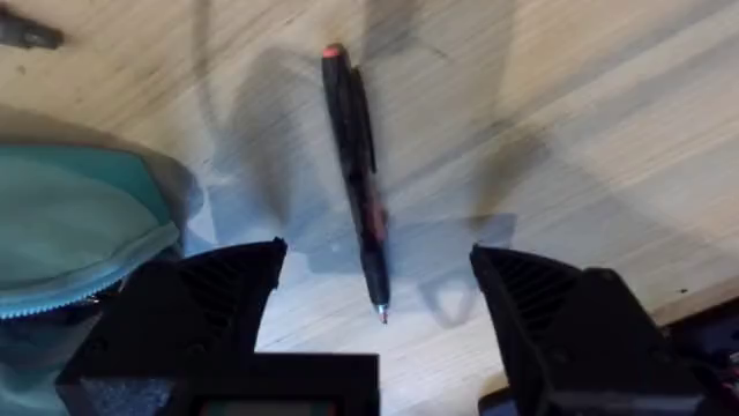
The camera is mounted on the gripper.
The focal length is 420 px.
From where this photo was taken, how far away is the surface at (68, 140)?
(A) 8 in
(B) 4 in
A

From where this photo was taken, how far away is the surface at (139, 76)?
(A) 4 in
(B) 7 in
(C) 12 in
B

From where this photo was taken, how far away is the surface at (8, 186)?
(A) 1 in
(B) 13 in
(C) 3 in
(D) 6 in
D

